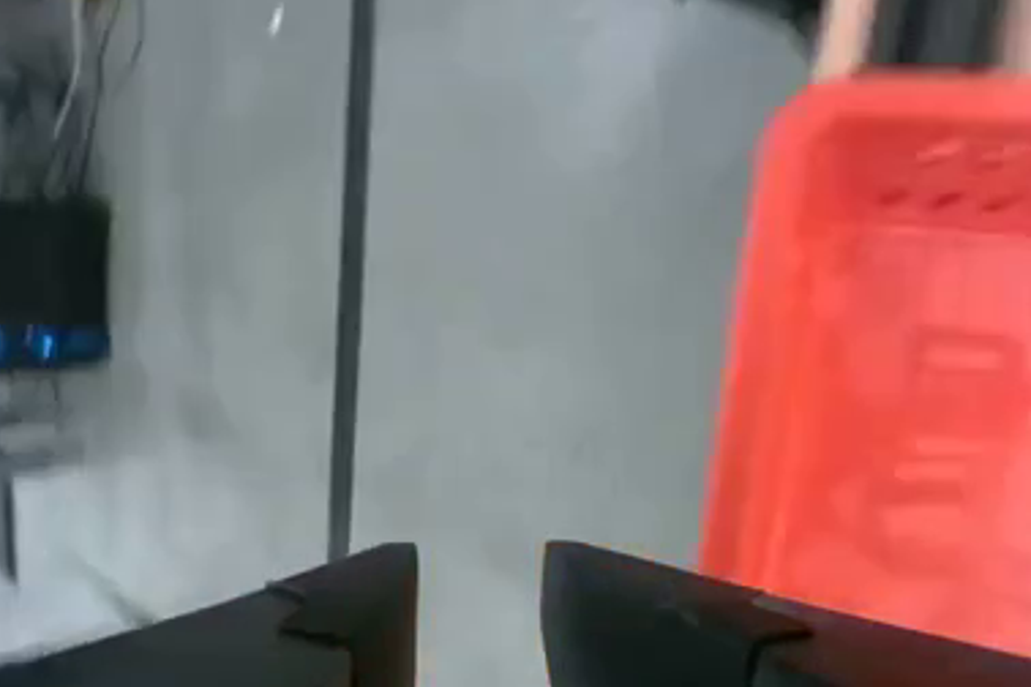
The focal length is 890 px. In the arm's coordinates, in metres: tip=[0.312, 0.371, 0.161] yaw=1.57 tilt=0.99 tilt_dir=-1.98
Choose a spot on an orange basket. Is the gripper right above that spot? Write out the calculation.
Orange basket: pixel (988, 489)
Where the gripper would land: (995, 509)
Offset right in the picture ~ -0.002 m
Offset up in the picture ~ 0.005 m
Picture right, in the arm's axes = (cos(yaw), sin(yaw)) = (cos(1.57), sin(1.57)) = (0.001, 1.000)
Picture up, in the arm's axes = (-sin(yaw), cos(yaw)) = (-1.000, 0.001)
Move = offset right * picture right + offset up * picture up = -0.002 * (0.001, 1.000) + 0.005 * (-1.000, 0.001) = (-0.005, -0.002) m
New position = tip + move = (0.312, 0.371) + (-0.005, -0.002) = (0.307, 0.369) m
Distance to move = sqrt((-0.005)**2 + (-0.002)**2) = 0.005 m
Lined up (within 0.02 m)? 0.005 < 0.02, so yes
